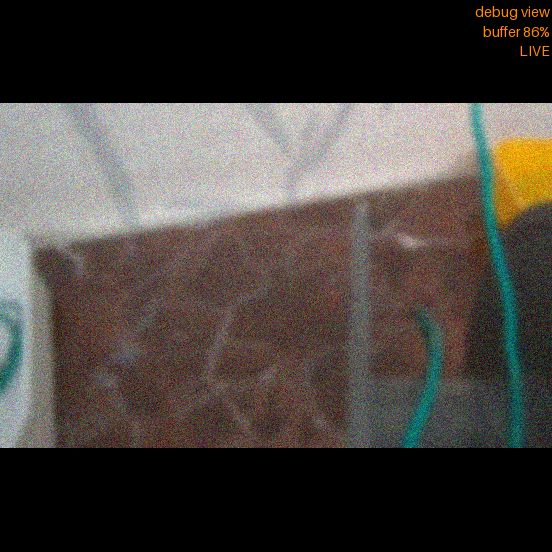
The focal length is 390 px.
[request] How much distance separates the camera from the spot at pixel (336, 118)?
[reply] 51.0 centimeters.
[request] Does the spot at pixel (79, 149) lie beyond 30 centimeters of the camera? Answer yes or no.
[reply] yes
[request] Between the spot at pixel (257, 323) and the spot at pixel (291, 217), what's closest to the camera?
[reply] the spot at pixel (257, 323)
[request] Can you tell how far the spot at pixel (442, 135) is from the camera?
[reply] The spot at pixel (442, 135) sits about 55.1 centimeters away.
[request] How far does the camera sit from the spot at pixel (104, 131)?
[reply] 47.9 centimeters.
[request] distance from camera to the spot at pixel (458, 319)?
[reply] Maybe 39.1 centimeters.
